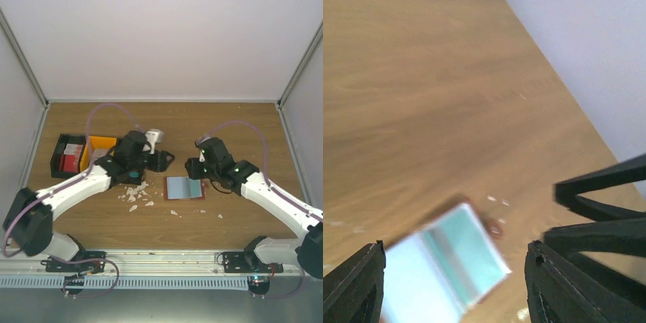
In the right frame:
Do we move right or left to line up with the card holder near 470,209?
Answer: right
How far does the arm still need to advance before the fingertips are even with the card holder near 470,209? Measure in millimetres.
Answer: approx. 187 millimetres
